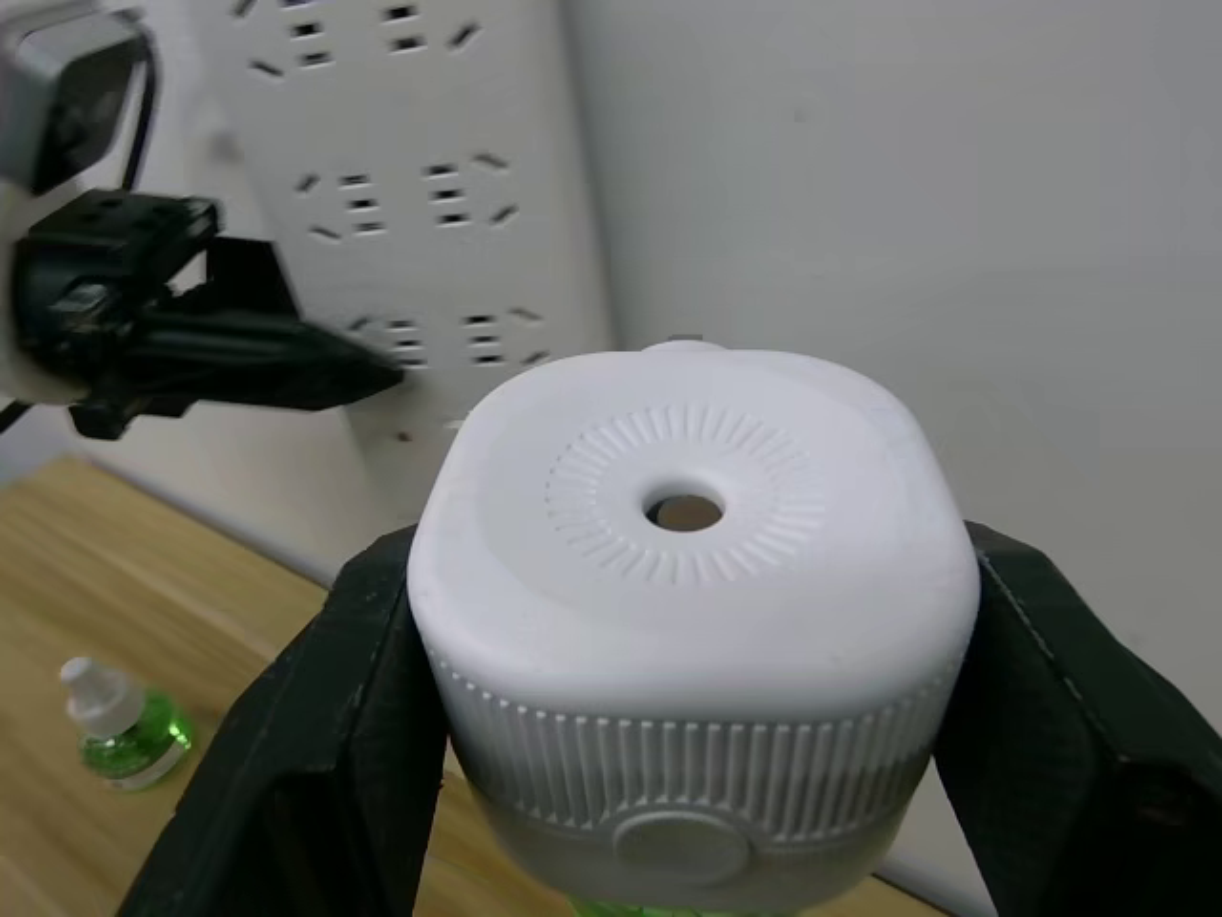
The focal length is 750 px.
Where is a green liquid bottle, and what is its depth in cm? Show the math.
Position in the image: (138, 734)
Endpoints: (62, 680), (172, 768)
Size in pixels = sqrt((172 - 62)^2 + (768 - 680)^2) = 141 px
Actual size: about 6.7 cm
Distance = focal length * actual size / size in pixels = 750 * 6.7 / 141 = 35.6 cm
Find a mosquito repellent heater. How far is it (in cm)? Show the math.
Position in the image: (694, 583)
Endpoints: (411, 597), (960, 653)
Size in pixels = sqrt((960 - 411)^2 + (653 - 597)^2) = 552 px
Actual size: about 5.0 cm
Distance = focal length * actual size / size in pixels = 750 * 5.0 / 552 = 6.8 cm
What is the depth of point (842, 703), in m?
0.06
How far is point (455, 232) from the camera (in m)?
0.19
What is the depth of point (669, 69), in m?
0.17
